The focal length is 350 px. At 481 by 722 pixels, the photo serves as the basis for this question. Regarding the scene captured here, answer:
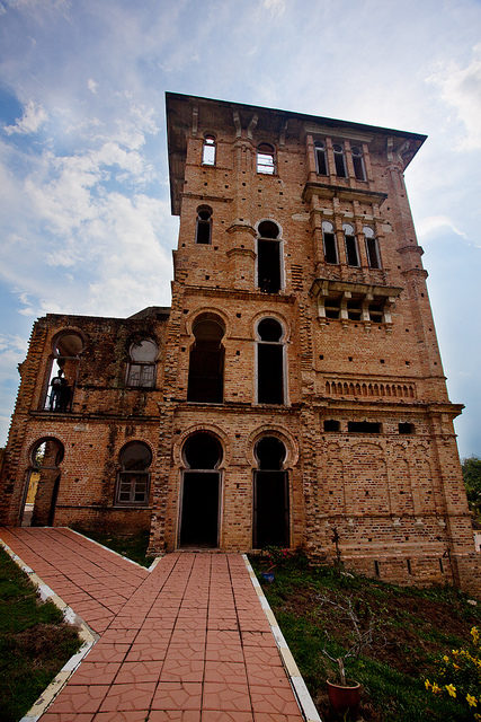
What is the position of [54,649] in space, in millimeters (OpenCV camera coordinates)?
(-2562, 3966, 4875)

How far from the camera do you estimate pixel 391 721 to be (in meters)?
4.13

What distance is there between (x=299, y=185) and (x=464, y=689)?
1751 centimetres

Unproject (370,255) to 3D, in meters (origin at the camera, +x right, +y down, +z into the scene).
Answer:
(5.95, -4.84, 16.25)

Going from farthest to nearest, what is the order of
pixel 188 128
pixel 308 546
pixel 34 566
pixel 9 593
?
pixel 188 128
pixel 308 546
pixel 34 566
pixel 9 593

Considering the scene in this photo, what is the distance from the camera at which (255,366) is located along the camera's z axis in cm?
1305

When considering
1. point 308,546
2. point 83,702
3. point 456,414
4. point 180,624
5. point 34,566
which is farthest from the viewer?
point 456,414

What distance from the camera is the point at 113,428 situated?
16062 mm

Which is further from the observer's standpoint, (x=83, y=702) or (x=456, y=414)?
(x=456, y=414)

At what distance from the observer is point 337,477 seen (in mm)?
12266

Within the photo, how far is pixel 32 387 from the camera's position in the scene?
16.0m

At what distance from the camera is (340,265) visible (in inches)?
597

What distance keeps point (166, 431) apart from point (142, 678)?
7.56 meters

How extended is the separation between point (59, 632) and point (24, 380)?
13288mm

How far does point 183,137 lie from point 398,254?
1221 centimetres

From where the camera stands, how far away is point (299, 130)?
59.0ft

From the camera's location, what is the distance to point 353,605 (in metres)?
8.38

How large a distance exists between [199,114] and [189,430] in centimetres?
1514

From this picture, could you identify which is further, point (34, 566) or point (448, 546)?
point (448, 546)

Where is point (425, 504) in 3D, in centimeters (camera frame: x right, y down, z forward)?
(653, 508, 1251)

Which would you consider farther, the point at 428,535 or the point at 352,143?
the point at 352,143

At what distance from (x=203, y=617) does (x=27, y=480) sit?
1248cm

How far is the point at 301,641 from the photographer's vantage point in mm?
5766
